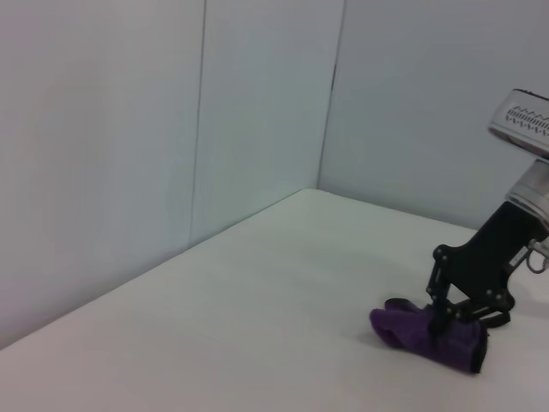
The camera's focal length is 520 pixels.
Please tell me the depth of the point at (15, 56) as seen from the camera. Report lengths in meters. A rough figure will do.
About 0.40 meters.
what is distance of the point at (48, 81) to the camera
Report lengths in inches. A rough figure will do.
It's 17 inches away.
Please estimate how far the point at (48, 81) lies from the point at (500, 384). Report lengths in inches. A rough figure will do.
roughly 19 inches
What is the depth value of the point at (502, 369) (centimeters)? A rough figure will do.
The depth is 51 centimeters.
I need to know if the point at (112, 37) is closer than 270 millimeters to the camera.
No
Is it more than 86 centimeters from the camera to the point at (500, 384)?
No
